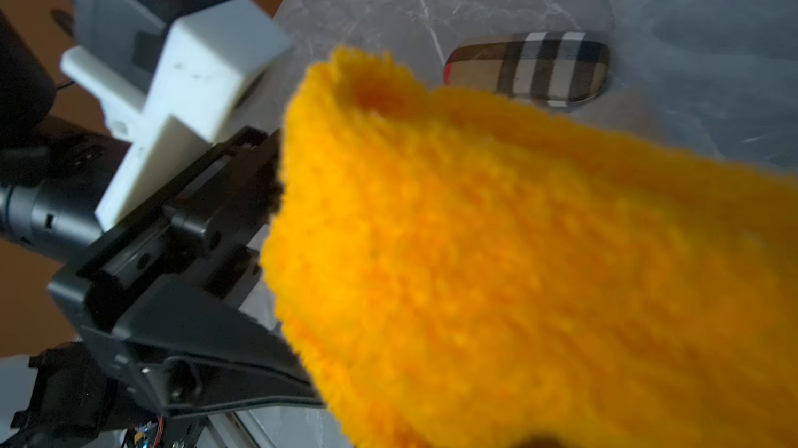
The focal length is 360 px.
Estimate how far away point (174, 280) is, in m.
0.12
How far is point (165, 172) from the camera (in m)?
0.14
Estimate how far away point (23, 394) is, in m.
0.34
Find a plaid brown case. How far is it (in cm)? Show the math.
Location: (550, 67)
Endpoints: (445, 69), (607, 69)
Span in pixels = 607 − 445 = 162 px
Actual span ≈ 15.6 cm
Depth = focal length × actual span / span in pixels = 360 × 15.6 / 162 = 34.7 cm
